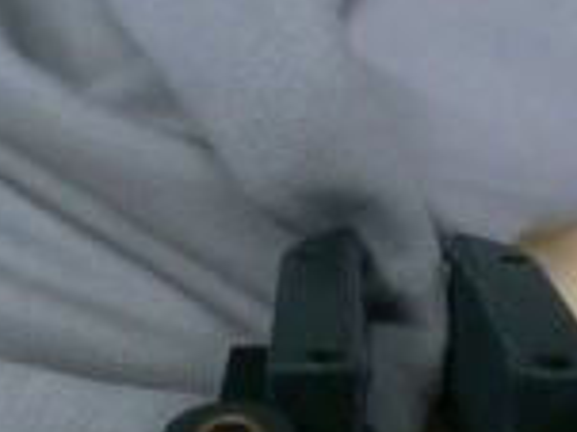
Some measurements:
From the camera's point of view, is the point at column 284, row 9 or the point at column 372, row 1 farther away? point at column 372, row 1
distance from camera to the point at column 112, row 162? Report lengths in centimeters. Number only. 10.8
what depth is the point at column 208, row 292 at
Report lengths in centimeters. Number only. 9.9
Camera-to-point at column 162, row 246 range? Report lengths in centimeters. Number only. 10.3
Report the point-to-point distance between the point at column 112, row 162 and the point at column 181, row 86. Report lengths in centimeters. Number only. 1.4
